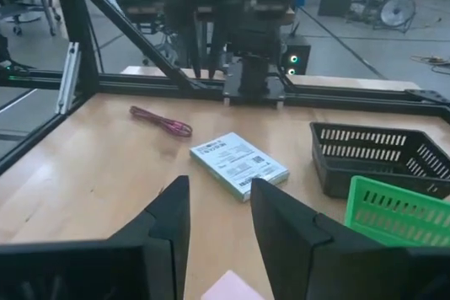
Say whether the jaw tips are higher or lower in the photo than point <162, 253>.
In the photo, the jaw tips appear higher than point <162, 253>.

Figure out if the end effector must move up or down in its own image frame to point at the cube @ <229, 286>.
Nudge it down.

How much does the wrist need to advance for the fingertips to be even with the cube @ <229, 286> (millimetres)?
The cube @ <229, 286>: 73 mm.

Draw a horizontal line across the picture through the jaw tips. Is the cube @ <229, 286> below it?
Yes.

